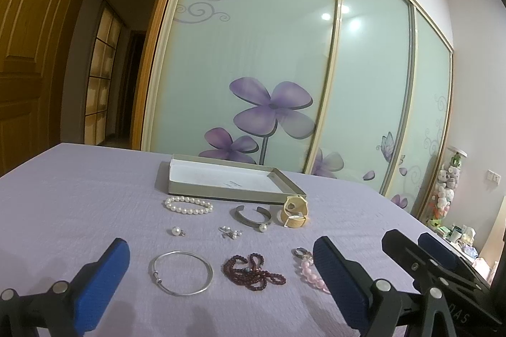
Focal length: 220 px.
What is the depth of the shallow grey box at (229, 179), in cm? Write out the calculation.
True size: about 31.0 cm
Opposite edges: (169, 173), (297, 186)
Size in the image = sqrt((297 - 169)^2 + (186 - 173)^2) = 129 px
Distance = focal length * true size / size in the image = 220 * 31.0 / 129 = 52.9 cm
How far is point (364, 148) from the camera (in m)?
1.19
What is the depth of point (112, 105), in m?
3.30
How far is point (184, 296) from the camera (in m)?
0.20
